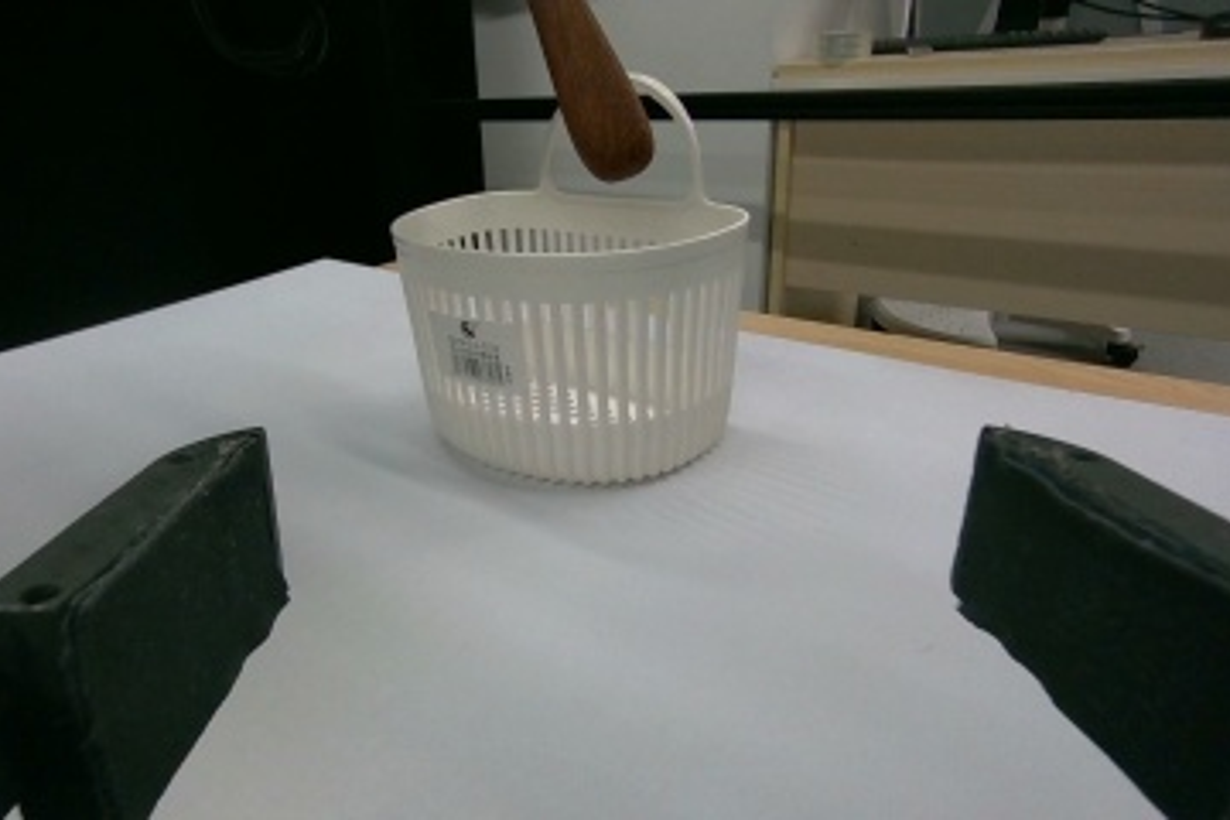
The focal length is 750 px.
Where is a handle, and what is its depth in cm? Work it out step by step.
Pixel: (592, 76)
Endpoints: (558, 98), (625, 71)
Apparent span = sqrt((625 - 558)**2 + (98 - 71)**2) = 72 px
True span ~ 2.6 cm
Distance = focal length * true span / apparent span = 750 * 2.6 / 72 = 27.1 cm
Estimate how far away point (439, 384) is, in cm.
32.9
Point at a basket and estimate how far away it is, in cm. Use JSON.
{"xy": [572, 333], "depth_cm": 27.8}
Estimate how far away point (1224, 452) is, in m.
0.306
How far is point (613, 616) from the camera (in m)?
0.241
